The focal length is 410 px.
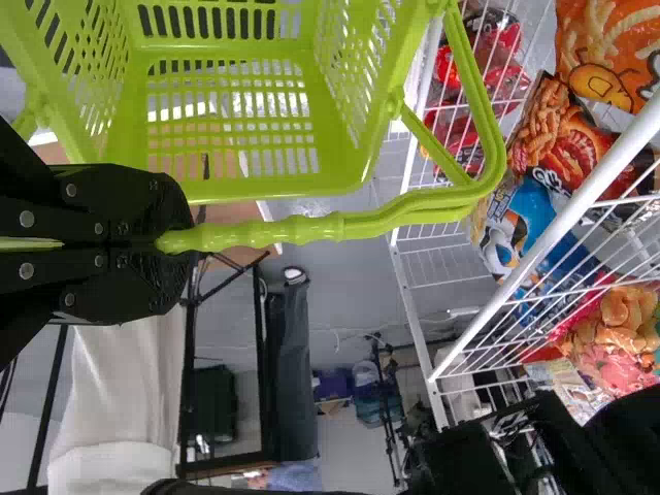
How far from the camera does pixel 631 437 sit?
0.23m

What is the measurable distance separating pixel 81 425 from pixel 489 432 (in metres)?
1.12

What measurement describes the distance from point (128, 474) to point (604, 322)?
3.701 feet

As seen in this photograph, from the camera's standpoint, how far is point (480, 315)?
415 millimetres

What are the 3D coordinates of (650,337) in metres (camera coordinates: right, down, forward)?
(0.316, 0.093, 0.395)

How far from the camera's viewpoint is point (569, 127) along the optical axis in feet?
1.58

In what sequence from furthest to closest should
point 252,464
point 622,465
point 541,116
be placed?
1. point 252,464
2. point 541,116
3. point 622,465

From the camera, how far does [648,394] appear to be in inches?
9.43

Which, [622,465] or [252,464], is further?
[252,464]

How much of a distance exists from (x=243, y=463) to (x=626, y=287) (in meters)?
1.63

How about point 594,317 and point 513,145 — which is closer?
point 594,317

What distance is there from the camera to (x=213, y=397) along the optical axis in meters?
3.61

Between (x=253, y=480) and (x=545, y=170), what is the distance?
181.2 cm

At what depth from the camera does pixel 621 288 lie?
1.305 ft

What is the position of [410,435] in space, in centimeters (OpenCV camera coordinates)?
(63.3, 149.2, 312.5)

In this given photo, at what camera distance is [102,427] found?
104.9 centimetres

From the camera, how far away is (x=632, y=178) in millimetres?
454
